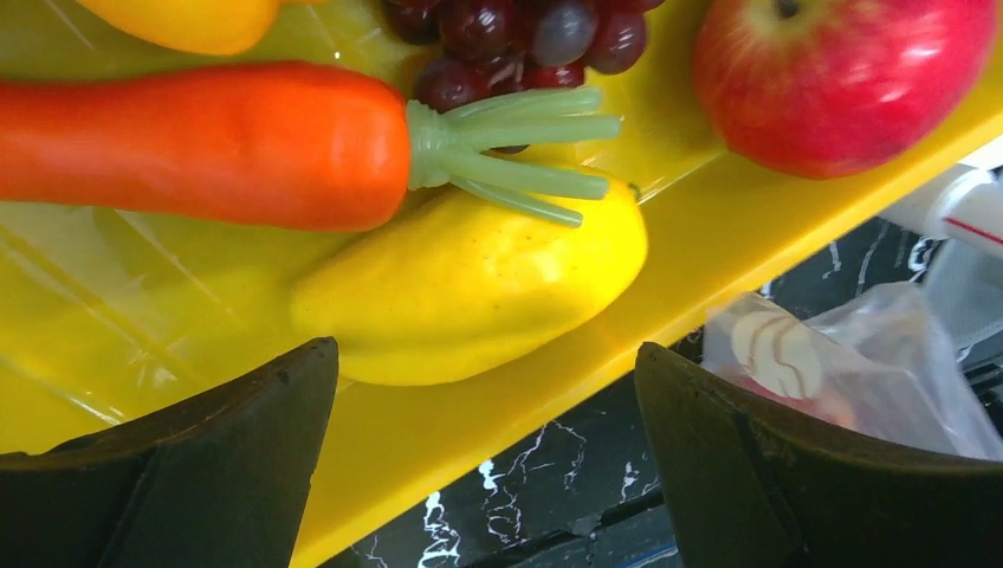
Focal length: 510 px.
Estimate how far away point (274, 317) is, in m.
0.19
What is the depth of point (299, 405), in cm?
12.1
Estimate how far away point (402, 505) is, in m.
0.17
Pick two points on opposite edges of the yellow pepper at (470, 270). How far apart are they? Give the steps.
True span ≈ 5.8 cm
Edges: (433, 198), (516, 357)
Span in pixels = sqrt((516 - 433)^2 + (357 - 198)^2) = 179 px
